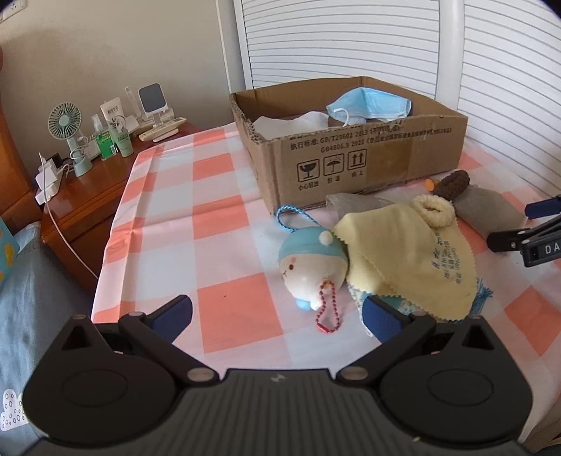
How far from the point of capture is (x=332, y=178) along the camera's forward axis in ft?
0.761

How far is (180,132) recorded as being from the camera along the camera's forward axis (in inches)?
24.48

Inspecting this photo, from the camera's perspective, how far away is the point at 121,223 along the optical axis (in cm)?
26.7

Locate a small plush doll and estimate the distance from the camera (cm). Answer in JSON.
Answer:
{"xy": [312, 266], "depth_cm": 15.5}

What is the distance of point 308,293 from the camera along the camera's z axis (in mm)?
156

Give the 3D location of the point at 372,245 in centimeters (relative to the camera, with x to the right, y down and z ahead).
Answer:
(5.9, 0.6, 15.7)

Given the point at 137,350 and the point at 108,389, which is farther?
the point at 137,350

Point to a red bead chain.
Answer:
[327, 308]

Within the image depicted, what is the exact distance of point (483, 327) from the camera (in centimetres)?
6.9

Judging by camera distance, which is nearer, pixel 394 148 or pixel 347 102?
pixel 394 148

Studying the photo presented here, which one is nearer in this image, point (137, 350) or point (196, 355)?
point (137, 350)

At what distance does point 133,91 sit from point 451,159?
916 mm

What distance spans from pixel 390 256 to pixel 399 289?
23 millimetres

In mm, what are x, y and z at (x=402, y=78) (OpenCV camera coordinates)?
(282, -357, 468)

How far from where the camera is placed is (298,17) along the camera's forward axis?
21.97 inches

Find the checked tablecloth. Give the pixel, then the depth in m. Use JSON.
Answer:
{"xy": [218, 217], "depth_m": 0.256}

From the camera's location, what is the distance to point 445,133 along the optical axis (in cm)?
23.0

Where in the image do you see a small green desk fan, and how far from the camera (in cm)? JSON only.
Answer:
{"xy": [66, 135], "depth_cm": 47.7}

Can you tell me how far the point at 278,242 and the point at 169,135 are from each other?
552mm

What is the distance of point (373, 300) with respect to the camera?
4.78 inches

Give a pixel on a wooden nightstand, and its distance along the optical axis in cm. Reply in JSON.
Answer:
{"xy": [81, 196], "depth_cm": 45.5}

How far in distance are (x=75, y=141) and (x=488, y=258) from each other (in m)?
0.845
